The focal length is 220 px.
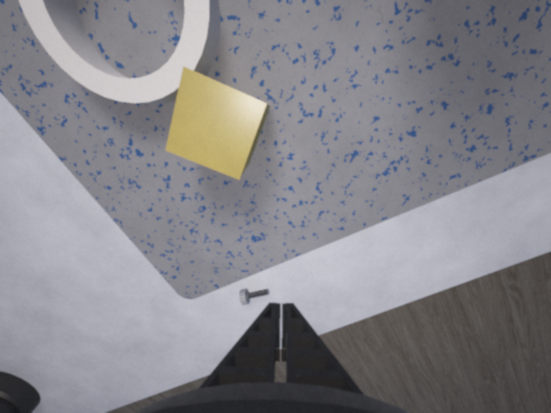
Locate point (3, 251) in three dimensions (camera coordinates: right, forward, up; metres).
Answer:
(-0.259, 0.212, -0.043)

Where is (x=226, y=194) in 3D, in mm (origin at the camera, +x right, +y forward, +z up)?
(-40, 184, 10)

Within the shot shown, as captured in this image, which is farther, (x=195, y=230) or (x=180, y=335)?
(x=180, y=335)

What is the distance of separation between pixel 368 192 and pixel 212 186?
12.7 cm

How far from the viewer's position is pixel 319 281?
217 millimetres

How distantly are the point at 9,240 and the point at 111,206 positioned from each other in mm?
113

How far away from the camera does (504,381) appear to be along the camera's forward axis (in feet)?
4.708

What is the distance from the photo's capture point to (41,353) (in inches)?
10.59

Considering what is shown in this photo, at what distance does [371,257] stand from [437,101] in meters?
0.133

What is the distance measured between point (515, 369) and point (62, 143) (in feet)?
7.602

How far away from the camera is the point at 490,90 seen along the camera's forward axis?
0.494 feet

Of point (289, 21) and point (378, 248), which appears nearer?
point (289, 21)

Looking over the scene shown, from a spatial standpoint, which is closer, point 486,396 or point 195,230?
point 195,230

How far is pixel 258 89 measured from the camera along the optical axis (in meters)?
0.154

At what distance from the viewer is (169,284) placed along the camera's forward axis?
222 mm

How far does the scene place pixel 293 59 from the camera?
146 mm

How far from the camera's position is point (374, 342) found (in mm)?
1322
